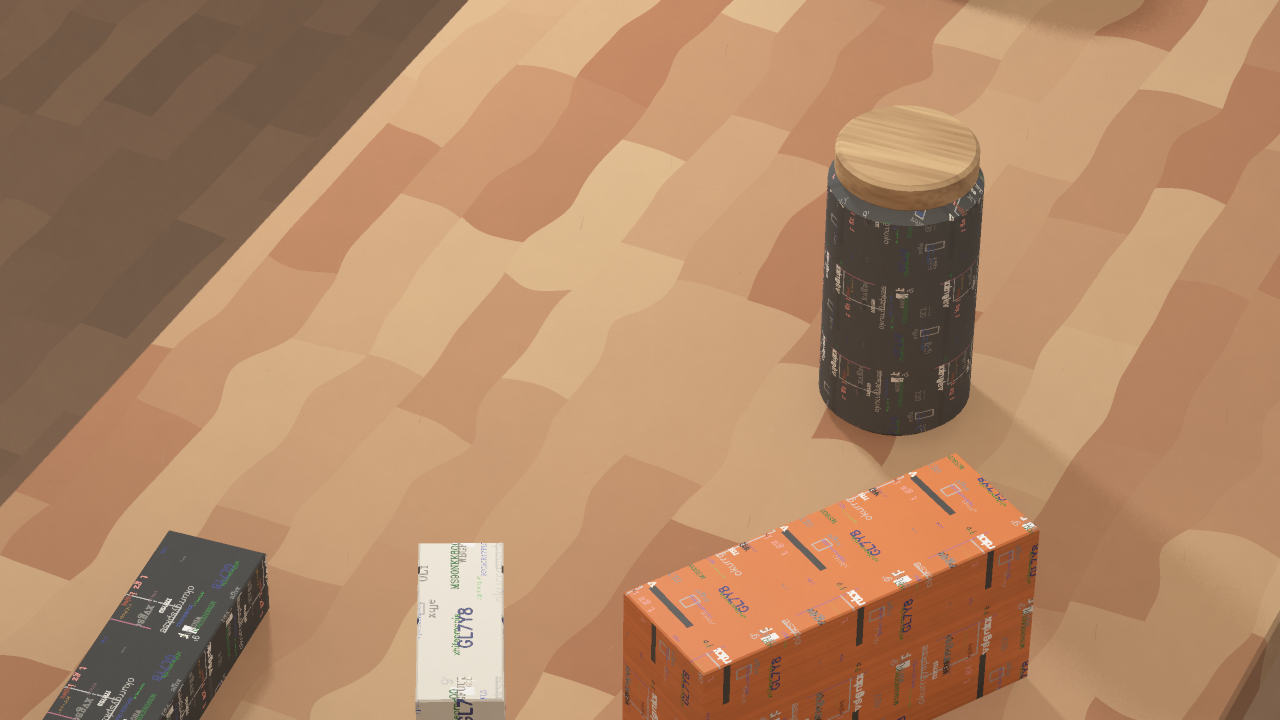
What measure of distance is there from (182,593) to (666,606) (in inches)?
9.28

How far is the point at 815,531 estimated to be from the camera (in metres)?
1.988

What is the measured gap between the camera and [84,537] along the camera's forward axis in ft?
6.949

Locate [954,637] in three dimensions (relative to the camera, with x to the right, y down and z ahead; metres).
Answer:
(0.140, 0.124, 2.000)

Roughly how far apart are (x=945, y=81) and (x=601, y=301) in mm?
269

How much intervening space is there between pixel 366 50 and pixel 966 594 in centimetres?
211.4

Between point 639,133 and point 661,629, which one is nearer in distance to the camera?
point 661,629

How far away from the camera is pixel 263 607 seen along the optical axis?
2.071 meters

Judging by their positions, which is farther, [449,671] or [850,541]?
[850,541]

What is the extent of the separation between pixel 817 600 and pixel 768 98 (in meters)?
0.515

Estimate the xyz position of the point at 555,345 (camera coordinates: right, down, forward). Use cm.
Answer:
(-4.2, -0.7, 223.6)

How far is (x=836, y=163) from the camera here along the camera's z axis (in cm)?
211.2

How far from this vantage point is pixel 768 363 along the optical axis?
7.303ft

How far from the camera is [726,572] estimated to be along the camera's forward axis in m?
1.966

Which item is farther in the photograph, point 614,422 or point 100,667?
point 614,422

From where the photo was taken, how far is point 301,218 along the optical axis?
2.317 metres

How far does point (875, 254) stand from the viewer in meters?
2.110
